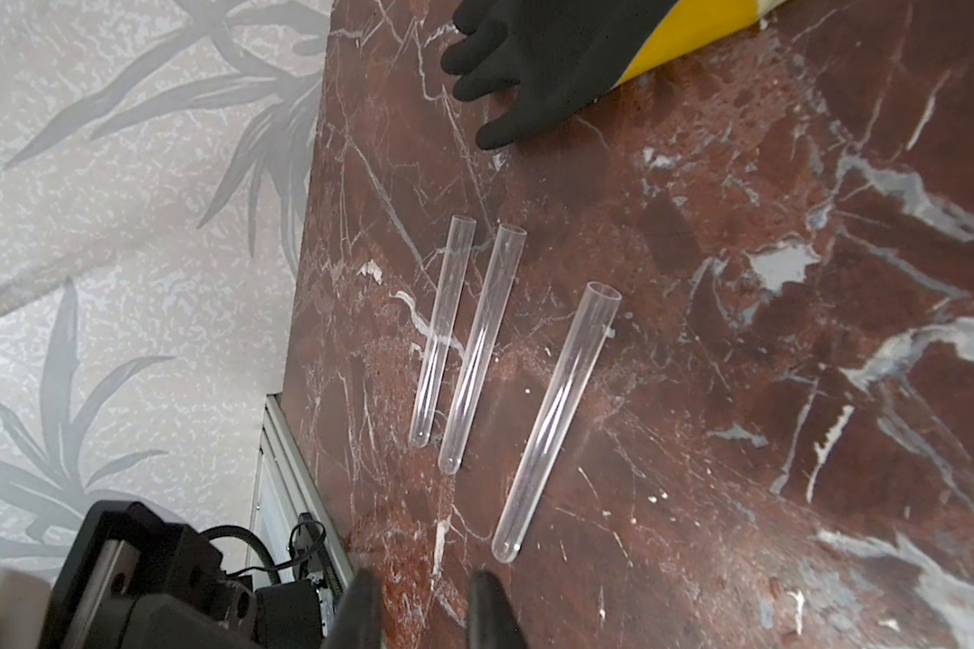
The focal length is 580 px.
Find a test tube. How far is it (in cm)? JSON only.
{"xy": [510, 235], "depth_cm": 31.3}
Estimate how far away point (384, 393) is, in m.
0.459
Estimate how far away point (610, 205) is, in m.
0.259
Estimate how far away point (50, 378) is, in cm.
66.8
